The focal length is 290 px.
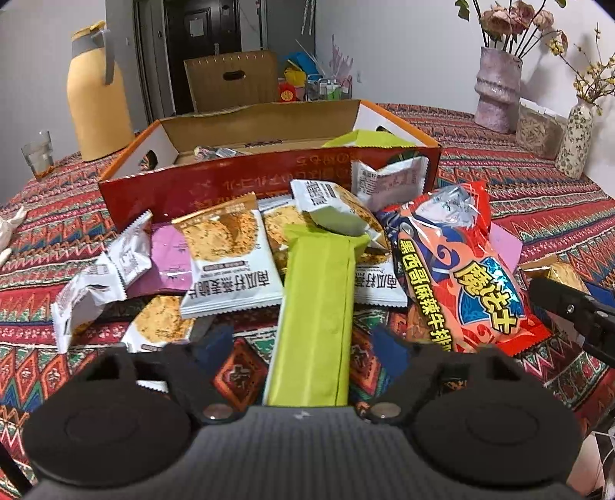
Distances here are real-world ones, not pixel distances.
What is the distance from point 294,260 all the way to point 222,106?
1141 mm

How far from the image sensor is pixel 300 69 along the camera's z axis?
232.7 centimetres

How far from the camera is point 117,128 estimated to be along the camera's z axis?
1.584 ft

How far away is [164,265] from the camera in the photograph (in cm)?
19.6

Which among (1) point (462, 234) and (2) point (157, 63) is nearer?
(1) point (462, 234)

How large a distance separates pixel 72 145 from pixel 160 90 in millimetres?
1846

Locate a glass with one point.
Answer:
(37, 156)

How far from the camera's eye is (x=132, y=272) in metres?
0.183

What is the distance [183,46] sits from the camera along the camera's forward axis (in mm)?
3360

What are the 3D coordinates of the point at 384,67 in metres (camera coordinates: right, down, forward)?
(0.474, -1.090, 1.350)

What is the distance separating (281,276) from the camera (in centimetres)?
17.8

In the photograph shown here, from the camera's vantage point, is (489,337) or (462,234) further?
(462,234)

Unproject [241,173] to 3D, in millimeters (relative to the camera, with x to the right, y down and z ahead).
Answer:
(-50, -69, 226)

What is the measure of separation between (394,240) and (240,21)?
4942 mm

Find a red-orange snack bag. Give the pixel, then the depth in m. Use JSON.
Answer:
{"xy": [465, 269], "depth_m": 0.169}

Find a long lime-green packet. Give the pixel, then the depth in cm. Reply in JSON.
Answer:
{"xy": [319, 304], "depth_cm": 14.5}

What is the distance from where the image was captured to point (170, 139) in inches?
15.48

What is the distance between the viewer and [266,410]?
60 mm

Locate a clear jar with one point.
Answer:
[538, 127]

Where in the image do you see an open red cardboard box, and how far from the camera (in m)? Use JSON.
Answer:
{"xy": [215, 185], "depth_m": 0.229}

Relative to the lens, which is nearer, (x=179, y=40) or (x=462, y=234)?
(x=462, y=234)

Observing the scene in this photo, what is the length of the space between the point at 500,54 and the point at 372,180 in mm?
682

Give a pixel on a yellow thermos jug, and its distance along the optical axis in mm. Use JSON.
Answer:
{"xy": [96, 96], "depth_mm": 405}
